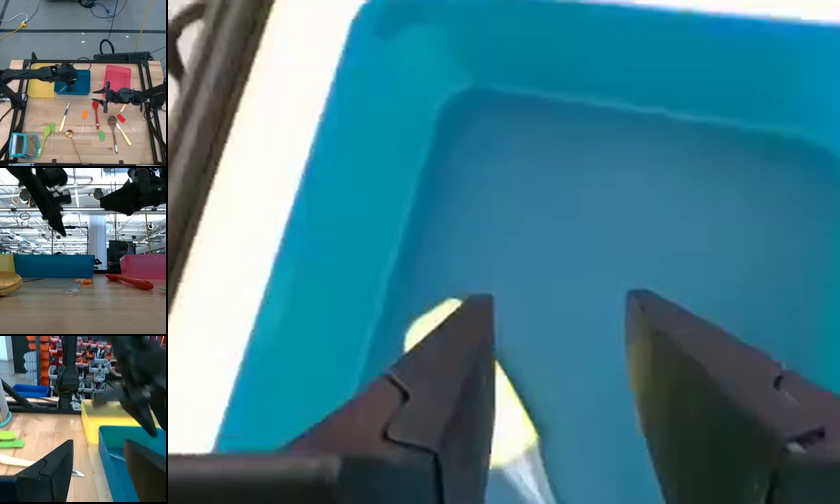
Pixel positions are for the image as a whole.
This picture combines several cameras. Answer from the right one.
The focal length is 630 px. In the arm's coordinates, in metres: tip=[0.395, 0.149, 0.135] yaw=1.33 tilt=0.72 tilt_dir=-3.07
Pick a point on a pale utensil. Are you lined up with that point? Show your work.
Pale utensil: pixel (509, 425)
Where the gripper would land if lowered vertically: (620, 368)
Offset right in the image ~ -0.041 m
Offset up in the image ~ -0.020 m
Image right, in the arm's axes = (cos(yaw), sin(yaw)) = (cos(1.33), sin(1.33)) = (0.238, 0.971)
Image up, in the arm's axes = (-sin(yaw), cos(yaw)) = (-0.971, 0.238)
Move = offset right * image right + offset up * image up = -0.041 * (0.238, 0.971) + (-0.020) * (-0.971, 0.238) = (0.010, -0.045) m
New position = tip + move = (0.395, 0.149) + (0.010, -0.045) = (0.405, 0.104) m
Distance to move = sqrt(0.010**2 + (-0.045)**2) = 0.046 m
Lined up (within 0.02 m)? 0.046 >= 0.02, so no
